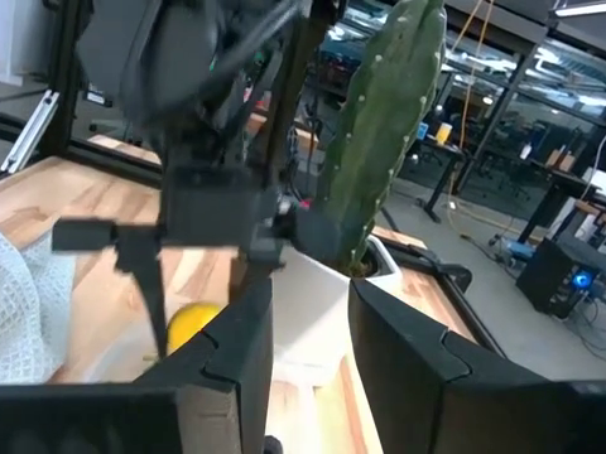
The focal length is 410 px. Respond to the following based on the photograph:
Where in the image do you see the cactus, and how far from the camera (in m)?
(385, 126), 0.344 m

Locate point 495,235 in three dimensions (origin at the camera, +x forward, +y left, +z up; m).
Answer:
(4.786, -2.184, -0.095)

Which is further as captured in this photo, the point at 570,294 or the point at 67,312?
the point at 570,294

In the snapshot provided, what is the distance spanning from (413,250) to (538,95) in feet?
15.853

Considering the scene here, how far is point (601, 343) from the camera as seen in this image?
3148 mm

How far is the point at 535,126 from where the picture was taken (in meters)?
4.829

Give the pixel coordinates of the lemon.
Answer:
(190,329)

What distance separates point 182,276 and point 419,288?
42.1 centimetres

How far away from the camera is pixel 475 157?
4.996m

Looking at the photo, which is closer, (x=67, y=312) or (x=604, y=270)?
(x=67, y=312)

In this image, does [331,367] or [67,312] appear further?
[331,367]

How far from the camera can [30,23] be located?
3.348m

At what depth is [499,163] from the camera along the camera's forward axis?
498.3 centimetres

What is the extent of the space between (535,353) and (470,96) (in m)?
3.190

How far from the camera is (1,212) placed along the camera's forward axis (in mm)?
483

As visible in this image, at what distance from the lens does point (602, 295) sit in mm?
3444

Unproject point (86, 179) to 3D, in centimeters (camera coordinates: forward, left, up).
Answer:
(64.8, 35.3, 7.7)

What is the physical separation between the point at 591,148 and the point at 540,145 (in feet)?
3.218

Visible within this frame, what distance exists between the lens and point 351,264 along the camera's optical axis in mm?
394
